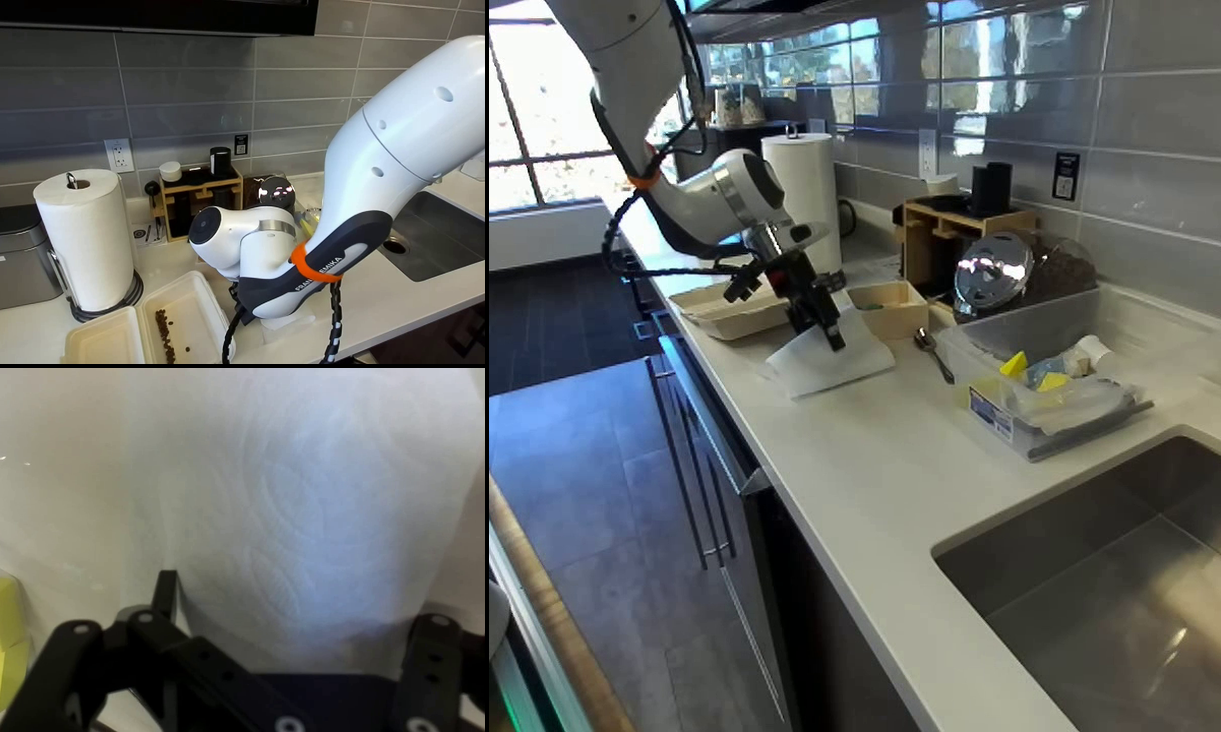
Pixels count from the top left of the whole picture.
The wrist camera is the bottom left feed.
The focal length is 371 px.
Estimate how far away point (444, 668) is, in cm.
8.8
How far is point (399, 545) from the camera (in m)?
0.133
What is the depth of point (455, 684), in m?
0.083
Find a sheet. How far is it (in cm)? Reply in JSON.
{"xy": [324, 500], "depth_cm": 13.1}
